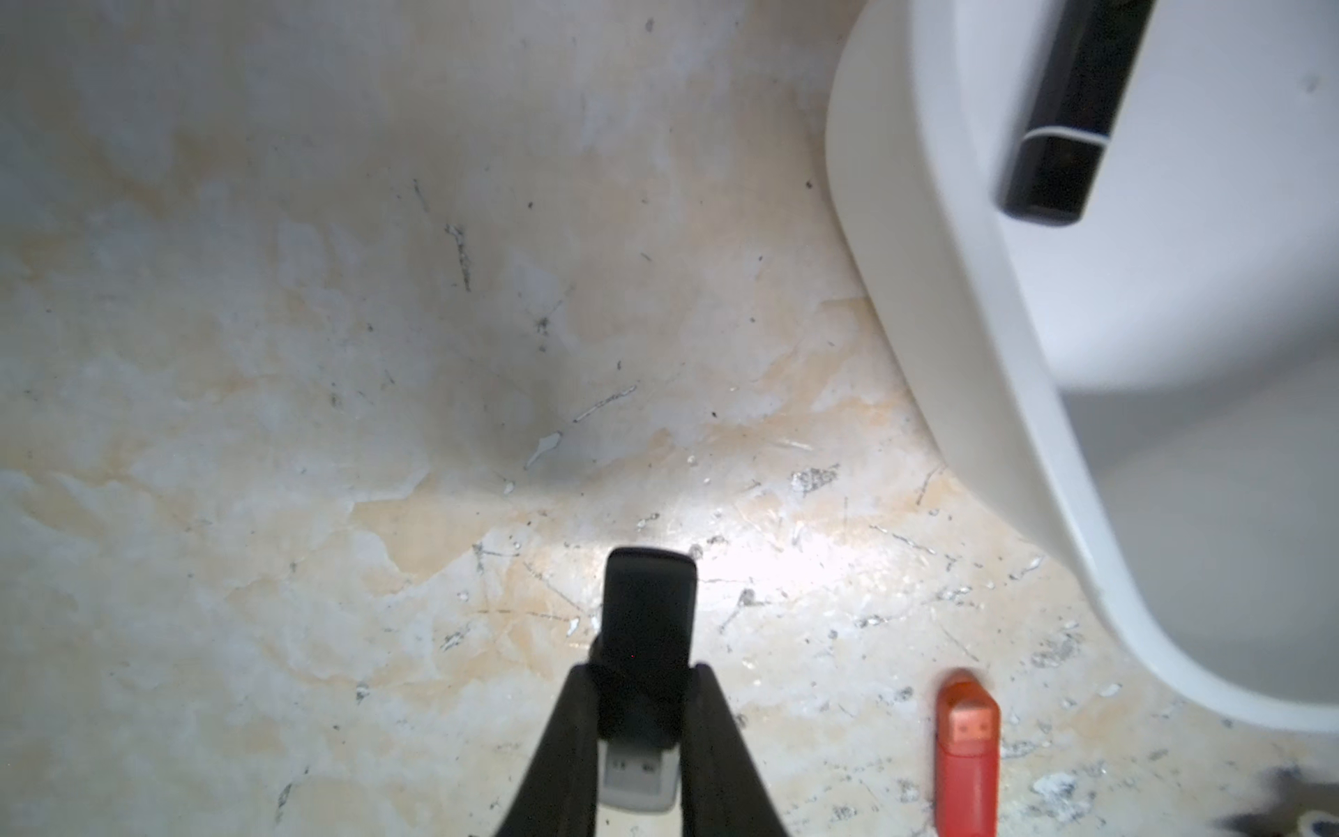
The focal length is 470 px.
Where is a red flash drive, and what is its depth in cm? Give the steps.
Location: (964, 707)
Endpoints: (936, 754), (999, 755)
Span in the image = √((999 - 936)² + (755 - 754)²) = 63 px
Real span ≈ 1.9 cm
Distance = focal length · real span / span in the image = 470 · 1.9 / 63 = 14.2 cm
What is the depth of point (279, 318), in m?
0.132
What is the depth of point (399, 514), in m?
0.144
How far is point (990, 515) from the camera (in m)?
0.143
